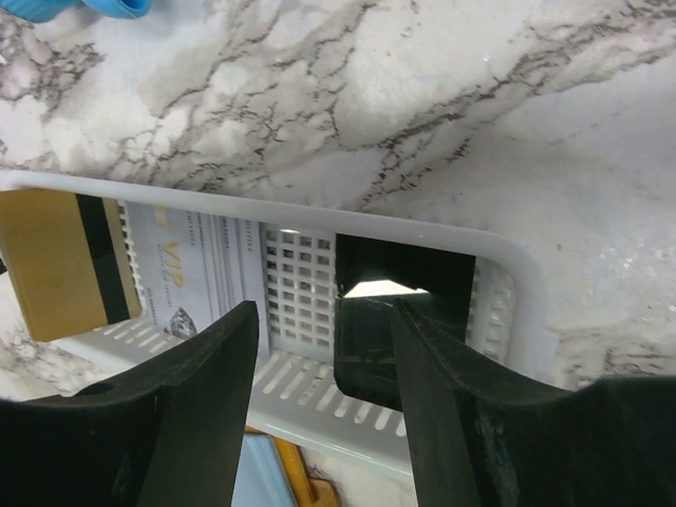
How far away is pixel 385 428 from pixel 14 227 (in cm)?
21.4

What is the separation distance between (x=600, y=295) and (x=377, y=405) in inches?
4.09

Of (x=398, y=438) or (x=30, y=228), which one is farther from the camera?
(x=30, y=228)

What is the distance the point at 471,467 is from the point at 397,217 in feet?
0.41

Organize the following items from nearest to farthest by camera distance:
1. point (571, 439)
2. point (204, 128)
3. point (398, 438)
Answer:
point (571, 439) → point (398, 438) → point (204, 128)

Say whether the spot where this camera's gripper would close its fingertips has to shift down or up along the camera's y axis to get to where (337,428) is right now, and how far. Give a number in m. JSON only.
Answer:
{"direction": "down", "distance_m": 0.055}

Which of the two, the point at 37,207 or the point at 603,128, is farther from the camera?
the point at 37,207

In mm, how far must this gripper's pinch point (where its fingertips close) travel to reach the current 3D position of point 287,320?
73

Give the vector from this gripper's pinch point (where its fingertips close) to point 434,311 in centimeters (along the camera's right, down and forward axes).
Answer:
(4.3, 0.2, 1.6)

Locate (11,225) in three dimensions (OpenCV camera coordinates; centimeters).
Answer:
(-17.2, -1.6, 21.4)

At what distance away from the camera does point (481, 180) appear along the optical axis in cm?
15.6

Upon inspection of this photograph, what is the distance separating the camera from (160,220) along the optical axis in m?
0.21

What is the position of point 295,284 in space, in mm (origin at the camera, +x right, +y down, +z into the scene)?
(-22, 14, 204)

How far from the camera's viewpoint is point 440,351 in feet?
0.31

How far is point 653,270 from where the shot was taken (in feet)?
0.46

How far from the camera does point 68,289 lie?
0.772 feet

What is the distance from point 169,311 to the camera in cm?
23.6

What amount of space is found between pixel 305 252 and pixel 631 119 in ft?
0.44

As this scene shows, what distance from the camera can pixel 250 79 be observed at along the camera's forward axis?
18.4cm

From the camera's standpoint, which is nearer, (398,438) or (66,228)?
(398,438)

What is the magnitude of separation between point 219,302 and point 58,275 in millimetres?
98

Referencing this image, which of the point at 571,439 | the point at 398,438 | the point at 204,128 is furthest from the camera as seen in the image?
the point at 204,128

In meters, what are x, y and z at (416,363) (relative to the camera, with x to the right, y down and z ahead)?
(0.018, 0.026, 0.099)

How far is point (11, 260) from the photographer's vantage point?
217mm

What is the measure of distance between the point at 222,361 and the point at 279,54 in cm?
13.3

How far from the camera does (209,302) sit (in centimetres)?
21.8

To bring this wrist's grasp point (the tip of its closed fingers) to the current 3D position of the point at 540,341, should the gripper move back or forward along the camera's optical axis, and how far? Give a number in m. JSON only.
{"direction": "back", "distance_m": 0.024}
